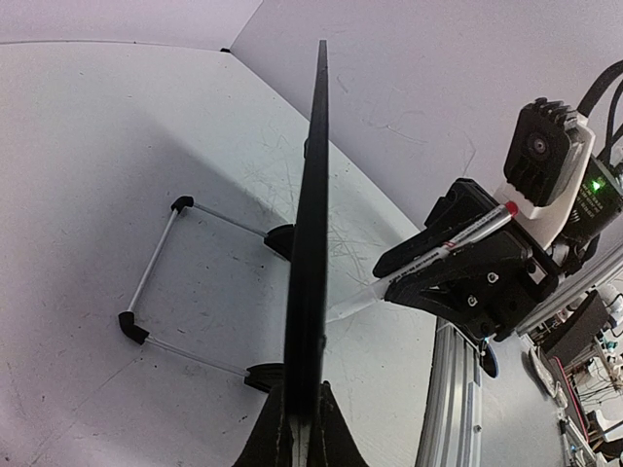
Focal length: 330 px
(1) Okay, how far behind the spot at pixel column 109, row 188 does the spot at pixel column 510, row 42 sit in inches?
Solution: 10.0 inches
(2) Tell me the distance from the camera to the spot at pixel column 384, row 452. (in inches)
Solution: 10.1 inches
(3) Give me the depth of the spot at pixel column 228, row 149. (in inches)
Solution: 17.3 inches
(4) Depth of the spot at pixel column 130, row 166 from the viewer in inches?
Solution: 12.0 inches
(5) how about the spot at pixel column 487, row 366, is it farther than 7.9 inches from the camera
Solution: yes
